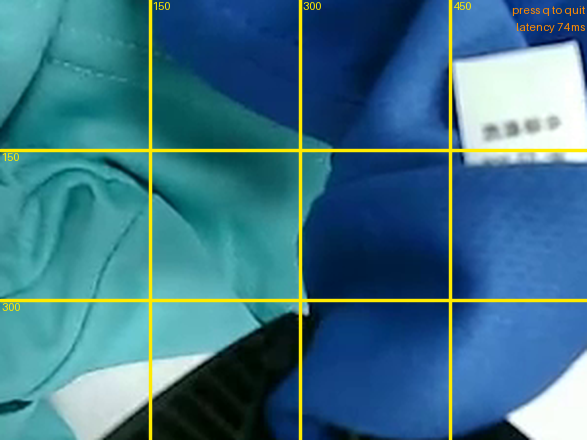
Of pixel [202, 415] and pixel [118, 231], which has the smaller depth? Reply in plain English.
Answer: Pretty sure it's pixel [202, 415].
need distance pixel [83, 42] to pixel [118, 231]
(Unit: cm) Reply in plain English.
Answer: ~3.6 cm
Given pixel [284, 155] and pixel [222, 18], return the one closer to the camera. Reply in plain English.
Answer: Pixel [222, 18] sits closer.
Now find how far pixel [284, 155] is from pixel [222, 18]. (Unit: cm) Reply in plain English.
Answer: My estimate is 4.6 cm.
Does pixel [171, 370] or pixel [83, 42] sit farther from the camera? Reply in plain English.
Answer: Pixel [171, 370] is the more distant one.
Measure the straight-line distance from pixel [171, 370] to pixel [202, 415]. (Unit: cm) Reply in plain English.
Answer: Just about 8.7 cm.
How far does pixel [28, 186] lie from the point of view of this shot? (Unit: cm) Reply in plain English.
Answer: 17.2 cm from the camera.
